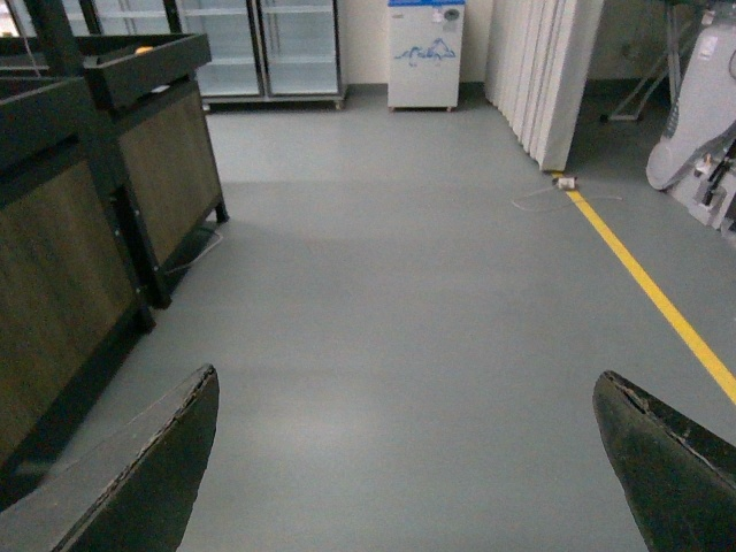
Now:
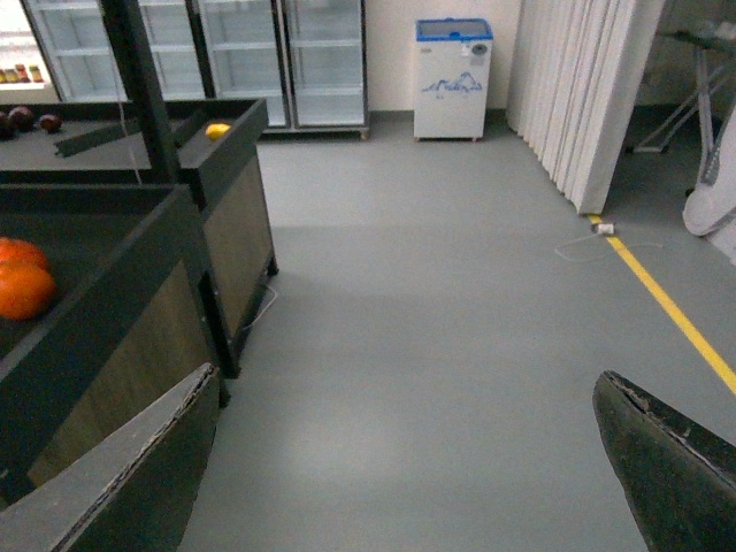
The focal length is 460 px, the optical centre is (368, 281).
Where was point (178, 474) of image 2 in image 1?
on the gripper
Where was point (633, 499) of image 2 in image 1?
on the gripper
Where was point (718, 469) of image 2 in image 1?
on the gripper
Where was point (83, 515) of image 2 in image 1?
on the gripper
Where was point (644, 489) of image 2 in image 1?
on the gripper
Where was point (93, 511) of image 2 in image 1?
on the gripper
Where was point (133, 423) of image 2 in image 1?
on the gripper
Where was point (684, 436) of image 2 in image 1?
on the gripper
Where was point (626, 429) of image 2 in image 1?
on the gripper
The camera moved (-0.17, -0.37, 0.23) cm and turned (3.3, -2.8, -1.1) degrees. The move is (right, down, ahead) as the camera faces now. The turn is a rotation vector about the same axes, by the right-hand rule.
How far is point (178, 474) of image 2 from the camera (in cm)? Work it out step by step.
Same point in image 1: it moves with the camera, so can't triangulate
Estimated depth ≈ 8.1 cm
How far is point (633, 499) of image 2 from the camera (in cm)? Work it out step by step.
Same point in image 1: it moves with the camera, so can't triangulate
Estimated depth ≈ 8.6 cm
